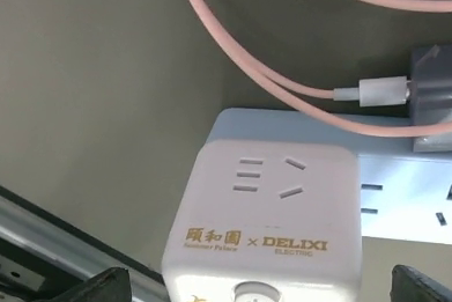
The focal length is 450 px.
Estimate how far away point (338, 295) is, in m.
0.120
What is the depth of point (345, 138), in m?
0.163
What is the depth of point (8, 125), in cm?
21.4
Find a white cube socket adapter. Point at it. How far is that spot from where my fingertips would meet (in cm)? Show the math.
Where the fingertips would meet: at (258, 276), depth ~ 14.9 cm
White cube socket adapter: at (264, 257), depth ~ 11.8 cm
Forward = object depth - fingertip depth = 11.8 - 14.9 = -3.1 cm
Right of the fingertips ~ 0.1 cm
Down from the fingertips ~ -0.9 cm
Distance = sqrt(forward**2 + right**2 + down**2) = sqrt((-3.1)**2 + 0.1**2 + (-0.9)**2) = 3.2 cm
